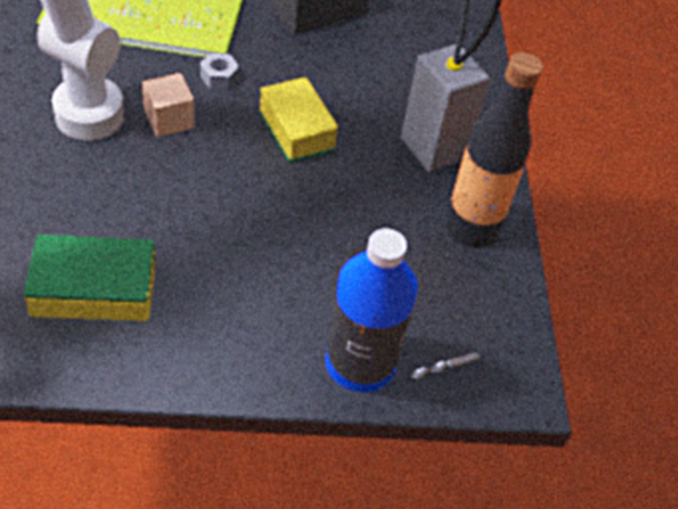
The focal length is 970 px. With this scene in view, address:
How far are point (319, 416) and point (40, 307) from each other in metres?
0.283

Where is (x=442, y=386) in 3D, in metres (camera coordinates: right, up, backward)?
(0.099, -0.127, -0.931)

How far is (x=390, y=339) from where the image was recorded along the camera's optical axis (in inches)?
33.56

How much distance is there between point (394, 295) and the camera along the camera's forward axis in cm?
81.5

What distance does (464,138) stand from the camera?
1089mm

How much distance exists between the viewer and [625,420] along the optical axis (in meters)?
1.827

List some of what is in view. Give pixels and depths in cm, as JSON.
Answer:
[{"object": "cube", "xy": [168, 104], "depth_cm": 106.9}, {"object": "book", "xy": [162, 2], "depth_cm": 122.9}, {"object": "nut", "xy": [219, 70], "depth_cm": 117.6}, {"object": "sponge", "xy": [299, 120], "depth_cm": 108.1}]

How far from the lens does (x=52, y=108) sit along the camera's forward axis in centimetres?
110.9

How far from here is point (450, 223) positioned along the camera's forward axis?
1042mm

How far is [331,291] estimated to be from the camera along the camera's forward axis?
3.241 feet

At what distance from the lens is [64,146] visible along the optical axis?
3.525 feet

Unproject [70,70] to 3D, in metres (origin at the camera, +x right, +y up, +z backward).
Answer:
(-0.283, 0.194, -1.023)

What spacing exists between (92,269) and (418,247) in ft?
1.113
